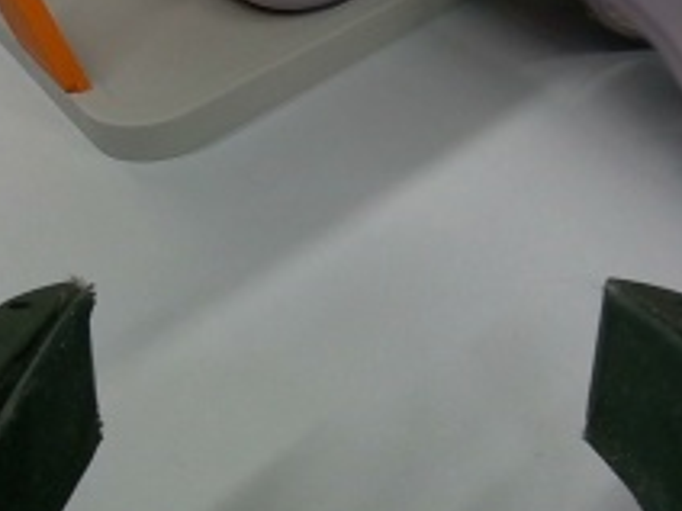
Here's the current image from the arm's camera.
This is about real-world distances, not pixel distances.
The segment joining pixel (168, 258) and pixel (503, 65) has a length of 11.3 centimetres.
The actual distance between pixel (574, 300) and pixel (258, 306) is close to 6.8 centimetres.
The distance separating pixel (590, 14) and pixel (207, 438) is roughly 17.4 centimetres.
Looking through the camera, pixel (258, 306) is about 15.5 centimetres away.
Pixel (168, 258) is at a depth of 16.6 centimetres.
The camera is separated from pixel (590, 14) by 22.2 centimetres.
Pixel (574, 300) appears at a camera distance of 15.2 centimetres.
